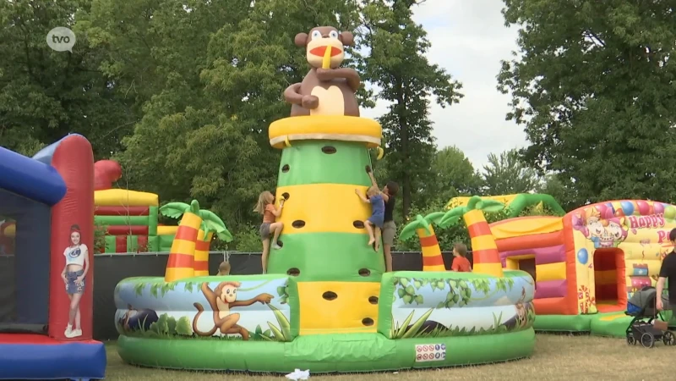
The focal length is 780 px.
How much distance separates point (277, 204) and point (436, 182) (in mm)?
23252

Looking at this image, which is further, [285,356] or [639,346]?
[639,346]

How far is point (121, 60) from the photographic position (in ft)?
89.4

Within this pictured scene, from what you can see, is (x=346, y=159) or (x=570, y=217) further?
(x=570, y=217)

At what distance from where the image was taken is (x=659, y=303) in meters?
9.30

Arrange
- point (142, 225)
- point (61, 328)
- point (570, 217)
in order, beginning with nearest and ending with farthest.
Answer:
point (61, 328) → point (570, 217) → point (142, 225)

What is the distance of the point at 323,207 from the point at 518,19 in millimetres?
19156

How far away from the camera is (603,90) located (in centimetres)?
2350

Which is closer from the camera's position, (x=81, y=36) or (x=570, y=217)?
(x=570, y=217)

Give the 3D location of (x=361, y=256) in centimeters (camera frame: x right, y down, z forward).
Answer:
(28, 79, 927)

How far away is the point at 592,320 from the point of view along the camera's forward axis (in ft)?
40.8

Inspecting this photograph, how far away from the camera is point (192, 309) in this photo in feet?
28.4

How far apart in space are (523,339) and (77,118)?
23.6 meters

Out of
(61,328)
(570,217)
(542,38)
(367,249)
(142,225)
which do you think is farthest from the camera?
(542,38)

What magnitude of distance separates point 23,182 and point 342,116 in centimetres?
380

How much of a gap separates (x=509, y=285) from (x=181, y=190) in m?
18.3

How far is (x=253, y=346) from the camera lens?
8.27 meters

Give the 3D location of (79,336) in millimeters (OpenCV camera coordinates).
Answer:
(-2491, 1402, 7527)

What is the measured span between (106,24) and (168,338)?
20514mm

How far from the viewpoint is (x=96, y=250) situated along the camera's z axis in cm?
1516

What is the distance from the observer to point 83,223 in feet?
25.2

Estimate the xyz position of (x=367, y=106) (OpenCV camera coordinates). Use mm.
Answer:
(927, -2674, 24891)

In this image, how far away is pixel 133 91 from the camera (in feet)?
90.8
